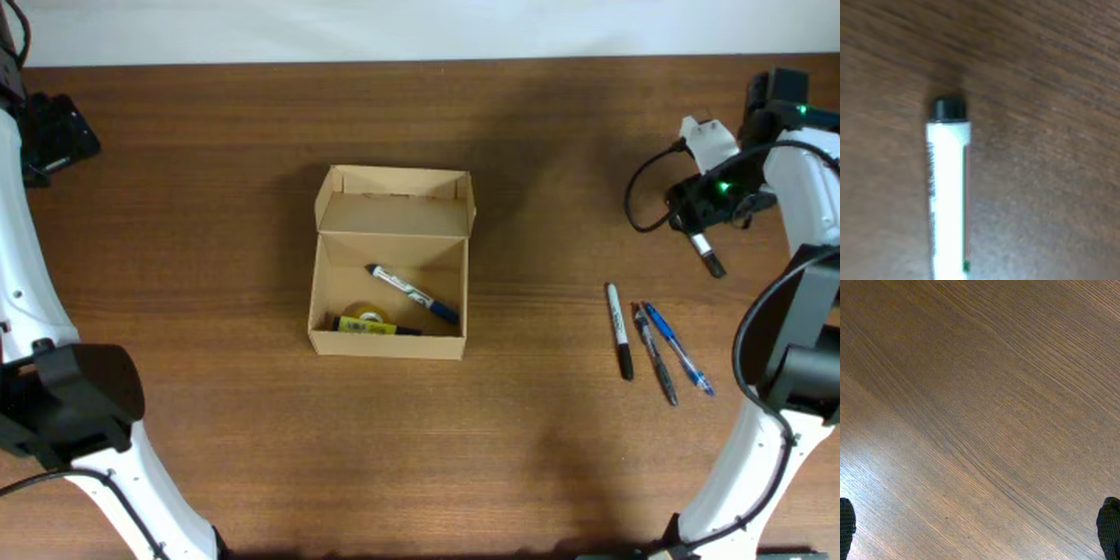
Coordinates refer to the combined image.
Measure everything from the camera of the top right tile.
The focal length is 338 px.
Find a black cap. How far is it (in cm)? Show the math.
Pixel: (948, 110)
Endpoints: (932, 110), (966, 108)
Apparent size = √((966 - 932)² + (110 - 108)²) = 34 px
Physical size ≈ 1.2 cm
Depth = focal length · physical size / apparent size = 338 · 1.2 / 34 = 11.9 cm
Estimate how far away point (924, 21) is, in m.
0.121
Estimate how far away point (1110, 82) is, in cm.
12.9
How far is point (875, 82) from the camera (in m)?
0.126
